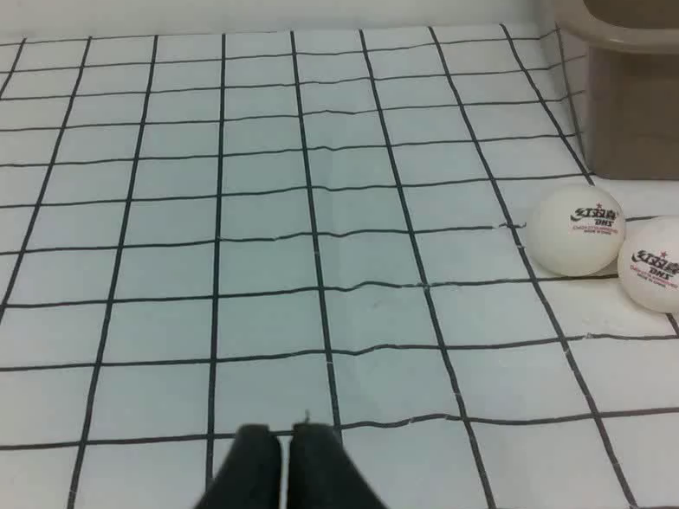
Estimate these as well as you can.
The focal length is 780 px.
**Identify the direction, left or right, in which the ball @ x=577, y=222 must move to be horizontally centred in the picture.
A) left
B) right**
A)

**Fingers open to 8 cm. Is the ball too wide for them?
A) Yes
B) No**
B)

